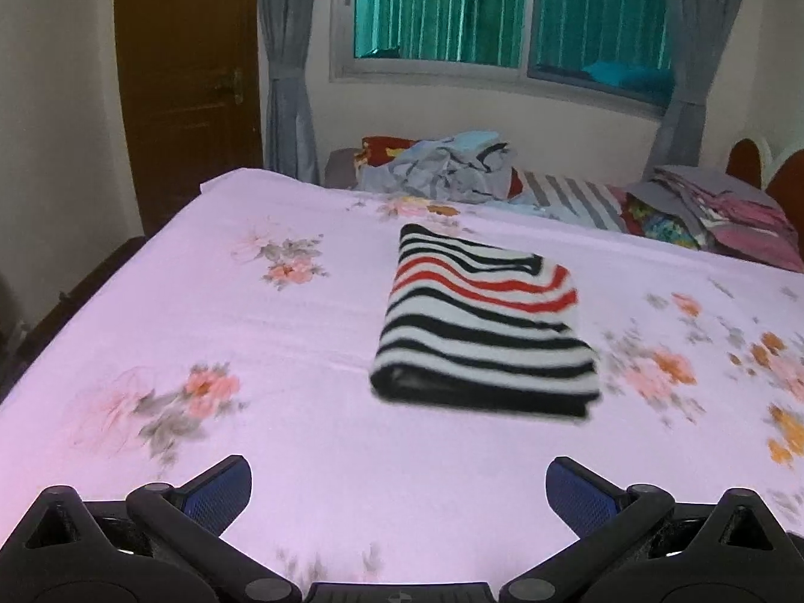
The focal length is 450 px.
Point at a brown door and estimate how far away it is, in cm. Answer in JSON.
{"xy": [185, 75], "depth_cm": 171.1}
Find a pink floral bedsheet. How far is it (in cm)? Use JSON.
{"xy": [293, 394], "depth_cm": 42.3}
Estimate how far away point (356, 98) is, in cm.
181.6
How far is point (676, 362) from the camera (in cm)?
49.5
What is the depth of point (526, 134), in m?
1.859
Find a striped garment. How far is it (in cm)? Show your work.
Pixel: (485, 321)
Edges: (386, 309), (596, 354)
Apparent size = √((596 - 386)² + (354 - 309)²) = 215 px
Physical size ≈ 22.2 cm
Distance = focal length × physical size / apparent size = 450 × 22.2 / 215 = 46.5 cm
